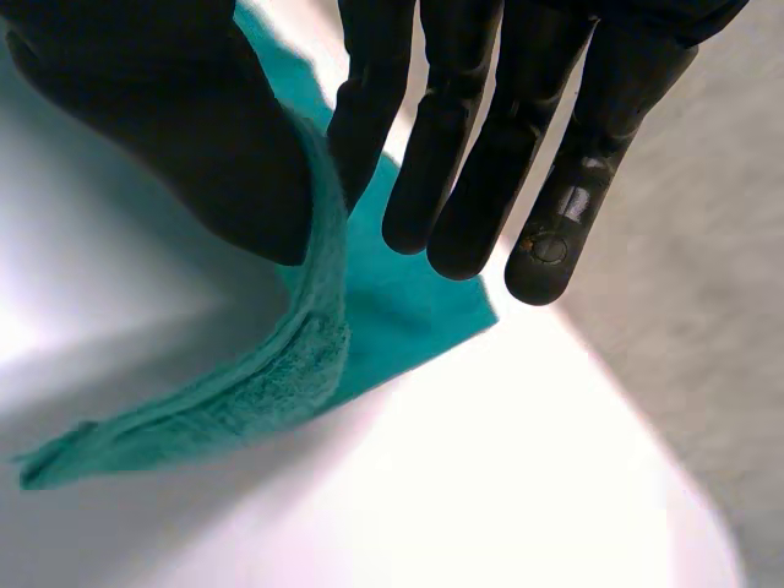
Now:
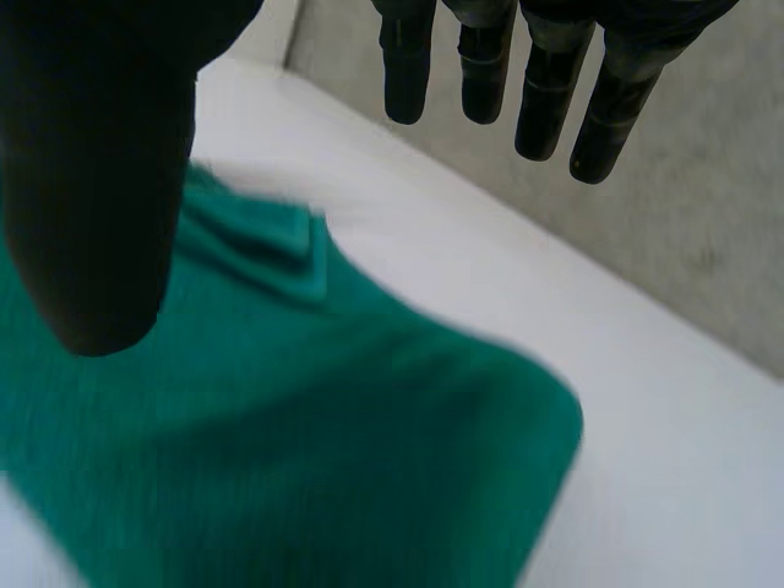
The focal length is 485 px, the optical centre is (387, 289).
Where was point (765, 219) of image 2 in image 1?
[607, 193]
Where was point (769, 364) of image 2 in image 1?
[571, 314]
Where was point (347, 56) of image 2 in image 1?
out of view
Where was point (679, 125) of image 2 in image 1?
[571, 85]
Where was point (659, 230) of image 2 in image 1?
[526, 179]
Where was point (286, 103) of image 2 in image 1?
out of view
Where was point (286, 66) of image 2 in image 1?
out of view
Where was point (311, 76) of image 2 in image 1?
out of view
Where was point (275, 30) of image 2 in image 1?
out of view
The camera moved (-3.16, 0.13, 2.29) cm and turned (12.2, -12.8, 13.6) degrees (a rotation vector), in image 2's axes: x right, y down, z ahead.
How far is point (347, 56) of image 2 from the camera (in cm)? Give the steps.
Match in image 1: out of view, so can't triangulate
Estimated depth ≈ 83.3 cm
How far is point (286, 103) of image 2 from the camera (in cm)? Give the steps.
Match in image 1: out of view, so can't triangulate
Estimated depth ≈ 71.0 cm
